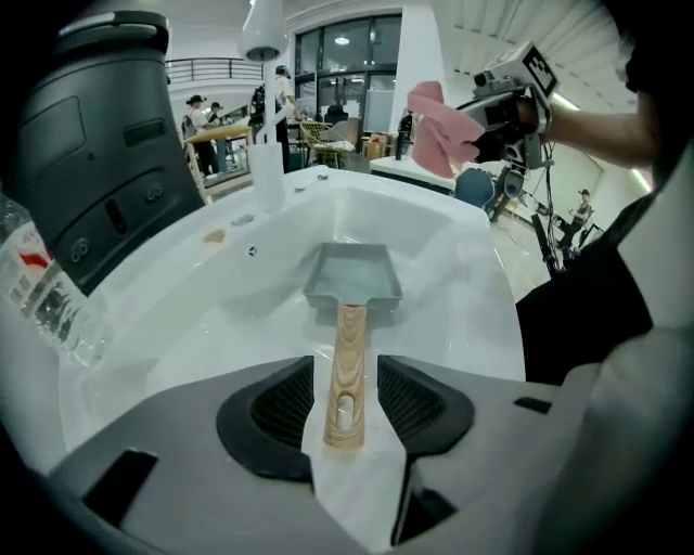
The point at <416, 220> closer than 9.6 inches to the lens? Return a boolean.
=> False
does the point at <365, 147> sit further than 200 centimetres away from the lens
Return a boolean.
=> True
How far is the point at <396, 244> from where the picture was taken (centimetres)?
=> Roughly 39.6 centimetres.
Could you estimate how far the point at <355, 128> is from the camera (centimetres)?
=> Roughly 401.3 centimetres.
